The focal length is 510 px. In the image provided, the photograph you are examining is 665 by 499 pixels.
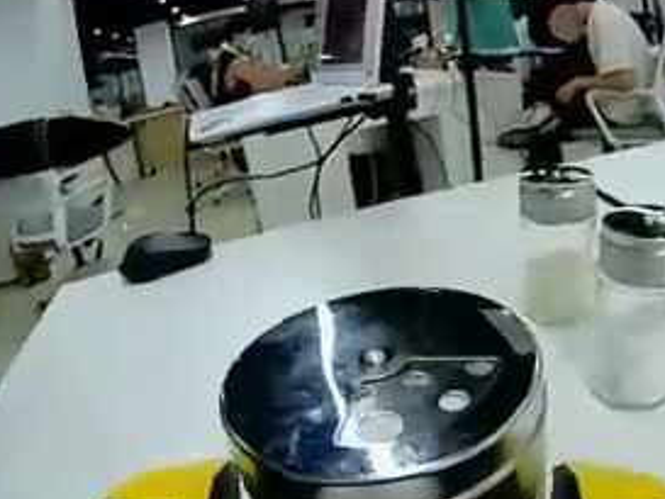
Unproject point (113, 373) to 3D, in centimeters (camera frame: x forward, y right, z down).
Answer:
(32.4, -15.2, 8.5)

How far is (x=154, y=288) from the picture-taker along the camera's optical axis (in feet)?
1.50

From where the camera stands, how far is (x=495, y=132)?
211.9 cm

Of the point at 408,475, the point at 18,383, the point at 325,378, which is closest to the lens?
the point at 408,475

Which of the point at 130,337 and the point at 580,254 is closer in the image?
the point at 580,254

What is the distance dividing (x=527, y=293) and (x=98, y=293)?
0.39 meters

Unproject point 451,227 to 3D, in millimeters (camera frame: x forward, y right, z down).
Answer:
(460, 108, -20)

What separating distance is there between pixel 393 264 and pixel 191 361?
0.18 meters

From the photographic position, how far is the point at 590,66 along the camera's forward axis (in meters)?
1.86

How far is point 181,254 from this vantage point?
0.49 meters

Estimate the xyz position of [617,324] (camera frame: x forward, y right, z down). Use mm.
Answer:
(193, 120, 33)

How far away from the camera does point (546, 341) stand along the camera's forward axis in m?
0.27

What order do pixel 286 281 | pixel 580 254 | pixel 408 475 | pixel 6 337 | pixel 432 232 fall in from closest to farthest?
pixel 408 475, pixel 580 254, pixel 286 281, pixel 432 232, pixel 6 337

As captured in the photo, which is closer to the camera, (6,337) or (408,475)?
(408,475)

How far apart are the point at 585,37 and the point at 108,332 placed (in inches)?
84.12

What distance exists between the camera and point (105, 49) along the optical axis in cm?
495.9

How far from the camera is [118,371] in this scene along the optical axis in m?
0.33

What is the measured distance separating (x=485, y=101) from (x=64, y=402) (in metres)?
2.10

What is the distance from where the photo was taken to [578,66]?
6.308ft

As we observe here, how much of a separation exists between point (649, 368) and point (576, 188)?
105mm

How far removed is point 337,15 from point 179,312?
573mm

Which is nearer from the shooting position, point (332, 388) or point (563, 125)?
point (332, 388)

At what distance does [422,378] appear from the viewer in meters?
0.08
